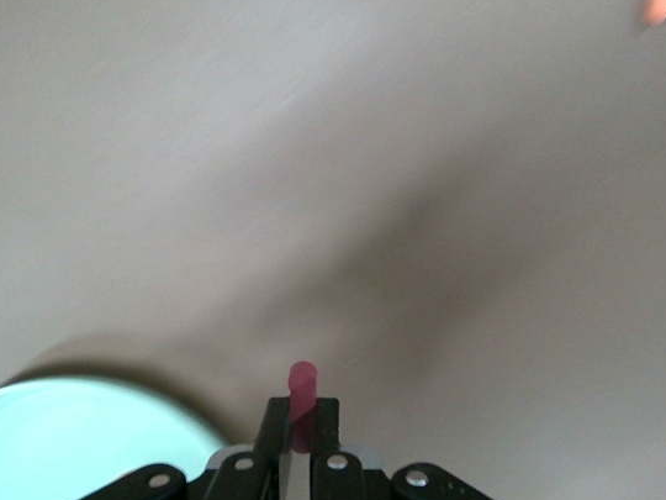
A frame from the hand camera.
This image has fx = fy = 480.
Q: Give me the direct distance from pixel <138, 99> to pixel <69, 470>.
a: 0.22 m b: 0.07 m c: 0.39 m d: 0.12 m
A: a
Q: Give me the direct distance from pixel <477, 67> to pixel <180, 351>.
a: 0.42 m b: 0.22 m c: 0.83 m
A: b
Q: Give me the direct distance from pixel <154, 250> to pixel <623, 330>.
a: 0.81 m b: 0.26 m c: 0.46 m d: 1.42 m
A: b
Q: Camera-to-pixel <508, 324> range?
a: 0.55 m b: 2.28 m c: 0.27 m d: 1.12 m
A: c
